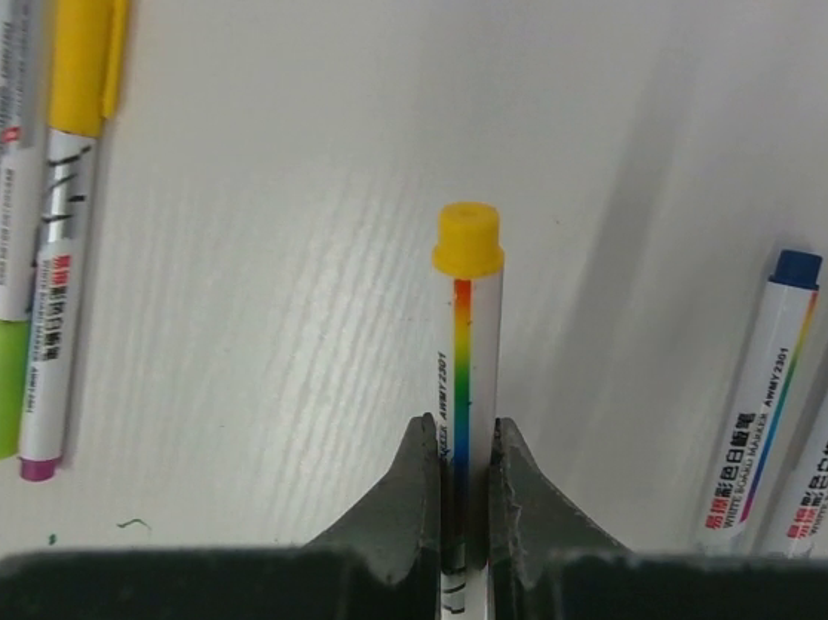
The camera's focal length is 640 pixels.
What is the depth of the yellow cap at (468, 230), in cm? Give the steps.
Actual span ≈ 1.1 cm
Opposite edges: (468, 202), (468, 278)
Span in pixels = 278 - 202 = 76 px
Depth = focal length * actual span / span in pixels = 640 * 1.1 / 76 = 9.3 cm
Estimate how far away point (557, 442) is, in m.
0.164
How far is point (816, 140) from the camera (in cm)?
14.0
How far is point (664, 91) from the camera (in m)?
0.144
